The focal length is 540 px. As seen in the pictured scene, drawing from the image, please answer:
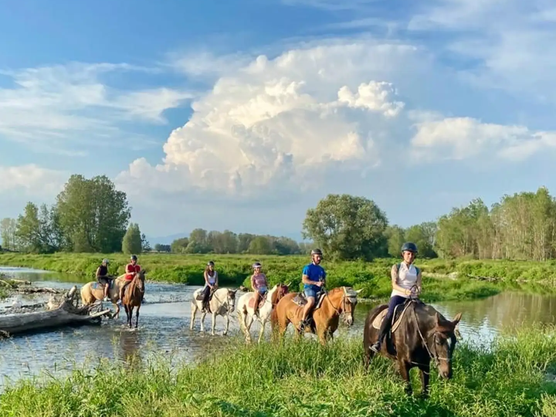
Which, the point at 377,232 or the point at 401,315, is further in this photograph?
the point at 377,232

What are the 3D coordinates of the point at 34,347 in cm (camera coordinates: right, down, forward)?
(-704, 403, 1524)

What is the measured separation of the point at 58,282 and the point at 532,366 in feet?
120

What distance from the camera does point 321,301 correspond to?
1352 cm

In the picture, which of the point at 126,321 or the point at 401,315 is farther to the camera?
the point at 126,321

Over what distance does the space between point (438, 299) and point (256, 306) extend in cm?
1884

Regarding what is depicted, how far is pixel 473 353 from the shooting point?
40.6ft

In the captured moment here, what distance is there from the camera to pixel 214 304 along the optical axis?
63.2 feet

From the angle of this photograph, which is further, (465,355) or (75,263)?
(75,263)

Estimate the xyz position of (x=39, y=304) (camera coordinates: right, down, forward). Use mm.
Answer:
(-11297, 4535, 24984)

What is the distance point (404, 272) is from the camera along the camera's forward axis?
9.79m

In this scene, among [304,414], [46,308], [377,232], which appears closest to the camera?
[304,414]

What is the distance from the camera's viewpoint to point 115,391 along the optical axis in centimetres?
809

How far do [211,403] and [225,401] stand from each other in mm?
307

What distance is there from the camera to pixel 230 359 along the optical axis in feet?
33.8

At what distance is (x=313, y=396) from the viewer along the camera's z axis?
7.62 m

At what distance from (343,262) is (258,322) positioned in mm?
42880

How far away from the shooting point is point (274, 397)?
7.71 metres

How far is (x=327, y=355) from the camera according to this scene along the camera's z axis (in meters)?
10.8

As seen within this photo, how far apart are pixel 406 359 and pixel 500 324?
1489 cm

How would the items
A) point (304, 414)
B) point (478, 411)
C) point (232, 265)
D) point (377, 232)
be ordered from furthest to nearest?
1. point (377, 232)
2. point (232, 265)
3. point (478, 411)
4. point (304, 414)

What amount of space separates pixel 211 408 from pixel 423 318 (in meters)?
4.10

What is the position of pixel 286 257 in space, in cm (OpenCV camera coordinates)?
(117, 711, 7870)
